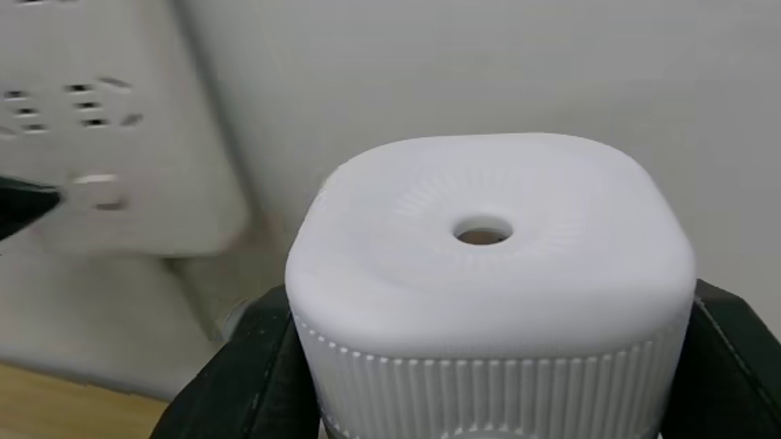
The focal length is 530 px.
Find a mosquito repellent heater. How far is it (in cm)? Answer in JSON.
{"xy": [491, 287], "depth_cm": 6.2}
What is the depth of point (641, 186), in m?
0.081
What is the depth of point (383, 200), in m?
0.081
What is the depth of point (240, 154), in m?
0.228
